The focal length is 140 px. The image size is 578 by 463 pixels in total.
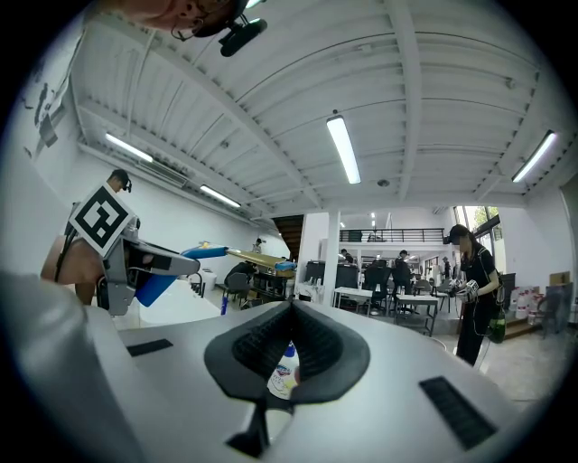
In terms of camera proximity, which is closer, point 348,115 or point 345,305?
point 348,115

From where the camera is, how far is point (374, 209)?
3.140 m

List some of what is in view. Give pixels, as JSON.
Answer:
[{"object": "blue cap", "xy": [290, 349]}]

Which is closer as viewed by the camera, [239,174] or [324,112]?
[324,112]

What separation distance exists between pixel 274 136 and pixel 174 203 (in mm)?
4186

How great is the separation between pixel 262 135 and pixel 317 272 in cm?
340.8

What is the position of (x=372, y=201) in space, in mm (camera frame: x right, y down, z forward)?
(2061, -783, 3122)

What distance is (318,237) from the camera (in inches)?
193.77

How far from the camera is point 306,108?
1435 mm

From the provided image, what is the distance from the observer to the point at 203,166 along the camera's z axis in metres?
2.795

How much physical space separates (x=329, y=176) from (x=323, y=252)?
2944 mm

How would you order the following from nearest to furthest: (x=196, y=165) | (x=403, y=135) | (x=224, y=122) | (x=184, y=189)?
(x=403, y=135), (x=224, y=122), (x=196, y=165), (x=184, y=189)

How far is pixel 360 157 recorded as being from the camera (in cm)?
209.0

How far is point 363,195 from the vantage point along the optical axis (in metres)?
3.230

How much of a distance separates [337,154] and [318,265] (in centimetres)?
276.5

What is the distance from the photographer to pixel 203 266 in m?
4.674

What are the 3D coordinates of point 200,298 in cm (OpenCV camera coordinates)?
(-118.0, 86.6, 148.6)

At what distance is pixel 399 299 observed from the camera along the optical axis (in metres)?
2.046
